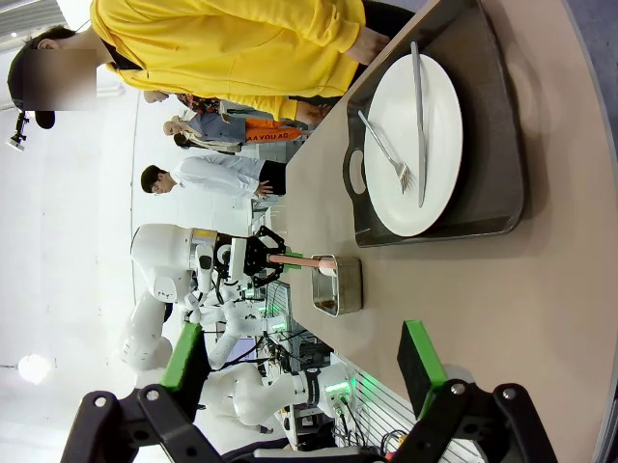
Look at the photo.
[request] Is the point at column 95, row 159 in front of the point at column 527, row 109, as seen from the camera? (Y/N)
[reply] N
[request] Is the point at column 102, row 349 nearer to the point the photo was taken from than the point at column 182, row 275? (Y/N)
[reply] N
[request] the depth at the point at column 467, row 85? Tell me briefly.
[reply] About 363 mm from the camera.
[request] the point at column 84, row 233 vs the point at column 535, row 198, which is further away
Tell me briefly.
[reply] The point at column 84, row 233 is farther.
[request] Length of the straight line joining the point at column 527, row 109 and the point at column 102, row 349? Tell me briefly.
[reply] Roughly 4778 mm in a straight line.
